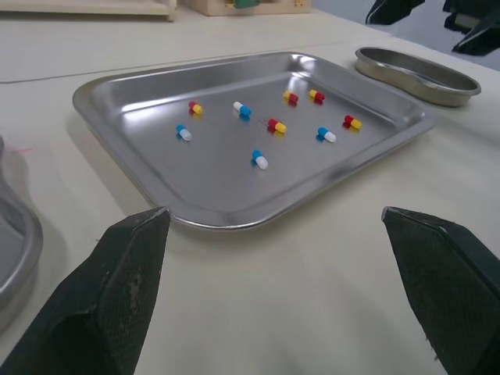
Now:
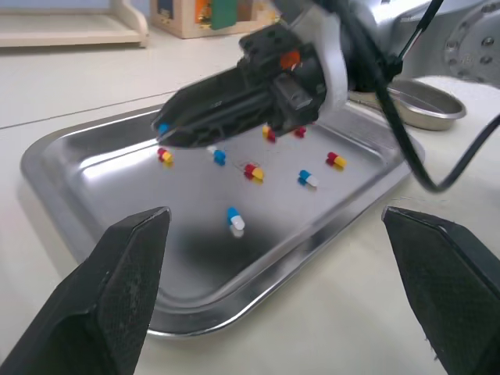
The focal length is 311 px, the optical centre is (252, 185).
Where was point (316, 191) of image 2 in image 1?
[332, 146]
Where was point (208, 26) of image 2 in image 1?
[233, 5]
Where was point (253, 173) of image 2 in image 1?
[275, 127]
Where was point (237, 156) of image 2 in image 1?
[261, 114]
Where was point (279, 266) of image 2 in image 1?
[300, 188]
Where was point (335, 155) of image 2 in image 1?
[352, 118]
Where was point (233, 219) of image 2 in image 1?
[257, 159]
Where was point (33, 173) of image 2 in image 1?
[85, 106]
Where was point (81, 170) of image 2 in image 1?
[123, 113]
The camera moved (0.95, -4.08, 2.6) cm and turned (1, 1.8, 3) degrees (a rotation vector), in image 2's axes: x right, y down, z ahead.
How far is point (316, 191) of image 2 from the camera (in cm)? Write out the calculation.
Match in image 1: (332, 146)
Lens distortion: small
Corrected for the turn = (332, 146) rotated by (-1, -1.8, -3) degrees = (320, 148)
Parallax in y = 148 - 191 = -43 px
Pixels from centre = 148 - 185 = -37 px
Depth = (focal length · move down - pixels from centre · move ahead) / parallax = (311 · (-4.08) - (-37) · 2.6) / (-43) = (-1268.88 - (-96.2)) / (-43) = -1172.68 / (-43) = 27.3 cm
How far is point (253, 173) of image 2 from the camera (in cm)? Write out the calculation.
Match in image 1: (275, 127)
Lens distortion: small
Corrected for the turn = (275, 127) rotated by (-1, -1.8, -3) degrees = (262, 132)
Parallax in y = 132 - 173 = -41 px
Pixels from centre = 132 - 185 = -53 px
Depth = (focal length · move down - pixels from centre · move ahead) / parallax = (311 · (-4.08) - (-53) · 2.6) / (-41) = (-1268.88 - (-137.8)) / (-41) = -1131.08 / (-41) = 27.6 cm
